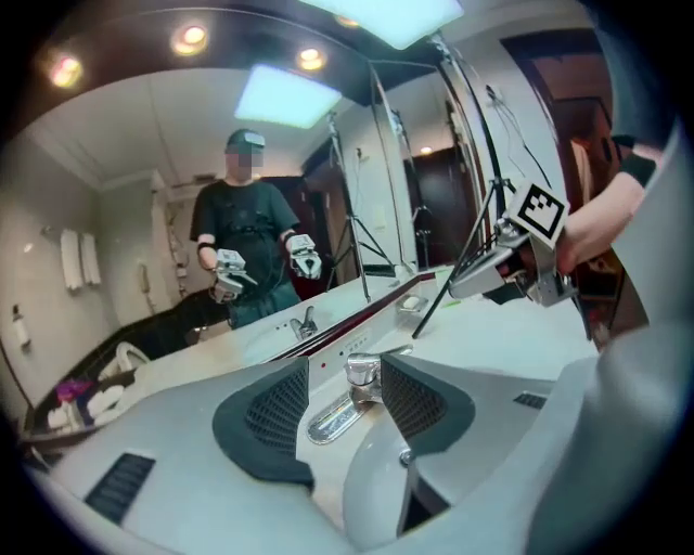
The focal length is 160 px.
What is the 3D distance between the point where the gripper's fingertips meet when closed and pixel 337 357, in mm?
300

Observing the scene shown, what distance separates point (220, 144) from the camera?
1.14 m

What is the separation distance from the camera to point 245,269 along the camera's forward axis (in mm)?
735

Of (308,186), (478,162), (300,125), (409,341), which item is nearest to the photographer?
(409,341)

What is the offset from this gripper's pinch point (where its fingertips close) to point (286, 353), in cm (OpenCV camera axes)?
(-12.1, 10.0, 18.0)

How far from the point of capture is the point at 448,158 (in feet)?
2.17

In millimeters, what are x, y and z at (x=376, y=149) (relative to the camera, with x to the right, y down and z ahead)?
(206, -814, 890)

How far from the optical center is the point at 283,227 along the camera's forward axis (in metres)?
0.83

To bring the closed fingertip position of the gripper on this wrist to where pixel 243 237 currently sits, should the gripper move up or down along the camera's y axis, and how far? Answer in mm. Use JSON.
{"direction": "up", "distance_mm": 236}

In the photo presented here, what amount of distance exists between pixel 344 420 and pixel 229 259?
53.4 cm

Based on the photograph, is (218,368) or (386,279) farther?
(386,279)

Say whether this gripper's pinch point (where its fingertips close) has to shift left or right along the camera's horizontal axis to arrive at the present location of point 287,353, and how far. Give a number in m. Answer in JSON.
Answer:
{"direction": "left", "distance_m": 0.119}

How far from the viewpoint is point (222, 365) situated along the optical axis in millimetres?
460

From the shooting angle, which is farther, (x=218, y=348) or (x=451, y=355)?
(x=218, y=348)

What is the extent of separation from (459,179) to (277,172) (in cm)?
182.7

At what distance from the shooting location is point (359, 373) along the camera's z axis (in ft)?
0.85

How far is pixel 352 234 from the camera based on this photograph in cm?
78.4

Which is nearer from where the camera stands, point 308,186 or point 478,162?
point 478,162

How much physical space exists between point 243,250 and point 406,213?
89.7cm

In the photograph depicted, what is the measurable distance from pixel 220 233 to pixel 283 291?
440mm

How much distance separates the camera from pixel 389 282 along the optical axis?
36.86 inches

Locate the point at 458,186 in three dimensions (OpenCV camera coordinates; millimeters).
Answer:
(578, -451, 677)

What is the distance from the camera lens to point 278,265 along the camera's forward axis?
846 millimetres

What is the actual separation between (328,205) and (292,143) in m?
0.76

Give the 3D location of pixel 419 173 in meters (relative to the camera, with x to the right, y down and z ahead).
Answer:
(0.408, -0.558, 0.771)

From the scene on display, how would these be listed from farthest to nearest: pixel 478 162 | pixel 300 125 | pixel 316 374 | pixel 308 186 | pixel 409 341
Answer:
pixel 308 186 > pixel 300 125 > pixel 478 162 > pixel 409 341 > pixel 316 374

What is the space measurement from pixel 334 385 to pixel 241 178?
95.8 centimetres
